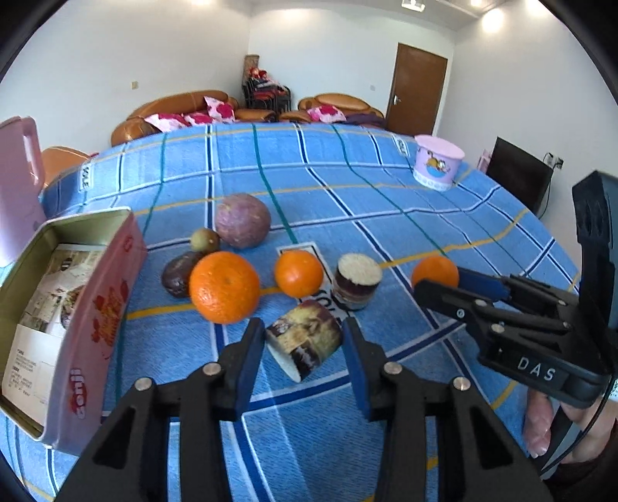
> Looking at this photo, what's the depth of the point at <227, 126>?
341 mm
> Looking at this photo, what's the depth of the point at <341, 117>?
2850 mm
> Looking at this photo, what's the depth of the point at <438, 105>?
2897 mm
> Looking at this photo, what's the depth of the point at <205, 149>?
321 mm
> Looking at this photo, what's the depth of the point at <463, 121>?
2443 mm
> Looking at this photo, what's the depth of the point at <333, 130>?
396 mm
